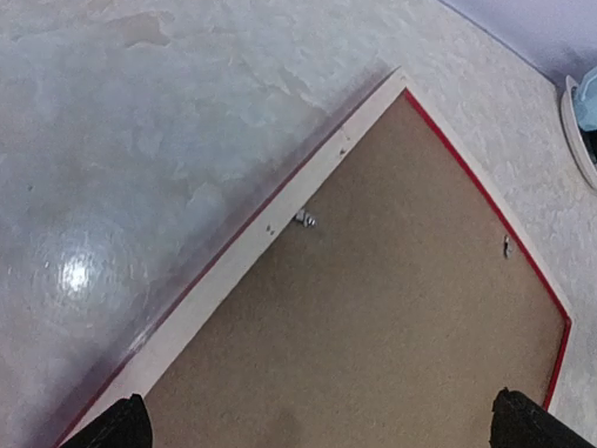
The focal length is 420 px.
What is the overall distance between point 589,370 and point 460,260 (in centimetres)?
30.5

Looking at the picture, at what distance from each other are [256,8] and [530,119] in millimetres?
376

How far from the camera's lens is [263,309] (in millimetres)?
217

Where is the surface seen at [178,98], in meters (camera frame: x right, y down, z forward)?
(-0.072, -0.074, 0.233)

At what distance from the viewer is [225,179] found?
23.6 centimetres

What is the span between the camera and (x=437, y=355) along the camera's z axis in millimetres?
269

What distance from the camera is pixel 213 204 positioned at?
0.229 metres

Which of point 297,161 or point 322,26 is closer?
point 297,161

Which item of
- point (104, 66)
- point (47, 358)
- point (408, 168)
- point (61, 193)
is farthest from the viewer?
point (408, 168)

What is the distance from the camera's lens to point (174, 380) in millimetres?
184

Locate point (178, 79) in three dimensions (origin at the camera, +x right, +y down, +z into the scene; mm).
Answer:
(-74, -87, 235)

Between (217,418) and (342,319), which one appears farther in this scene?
(342,319)

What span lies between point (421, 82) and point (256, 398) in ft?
0.982

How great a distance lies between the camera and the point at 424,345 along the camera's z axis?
0.265m

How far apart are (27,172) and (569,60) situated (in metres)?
0.707

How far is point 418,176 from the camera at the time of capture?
301mm

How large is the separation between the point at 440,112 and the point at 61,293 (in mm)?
333

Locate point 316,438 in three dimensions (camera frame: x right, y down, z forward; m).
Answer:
(0.009, 0.119, 0.210)

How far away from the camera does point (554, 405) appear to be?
0.340 metres

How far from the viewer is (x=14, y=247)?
17.0cm

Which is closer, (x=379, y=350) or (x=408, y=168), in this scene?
(x=379, y=350)

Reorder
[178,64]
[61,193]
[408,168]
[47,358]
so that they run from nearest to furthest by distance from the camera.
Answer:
[47,358] → [61,193] → [178,64] → [408,168]

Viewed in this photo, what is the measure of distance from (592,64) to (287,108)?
585mm
